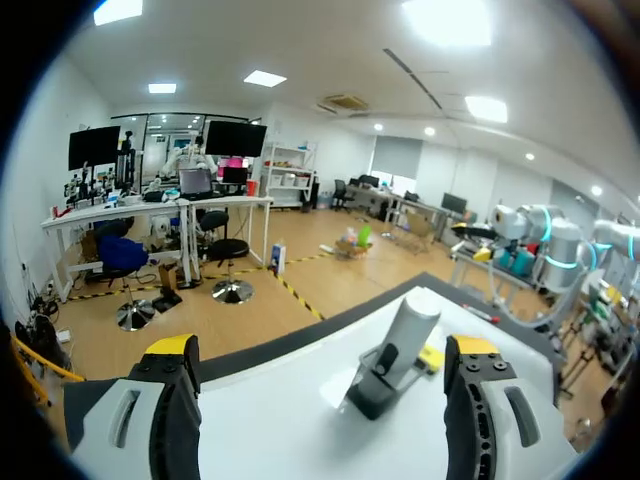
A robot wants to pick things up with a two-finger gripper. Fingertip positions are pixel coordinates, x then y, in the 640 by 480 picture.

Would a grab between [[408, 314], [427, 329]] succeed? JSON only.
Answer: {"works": false, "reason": "too_narrow"}

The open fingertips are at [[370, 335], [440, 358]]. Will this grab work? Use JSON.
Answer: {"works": false, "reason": "misses"}

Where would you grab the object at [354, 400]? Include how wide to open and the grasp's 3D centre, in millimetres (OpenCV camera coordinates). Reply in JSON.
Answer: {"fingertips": [[389, 309], [441, 332]], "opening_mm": 69, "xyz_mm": [103, 84, 217]}

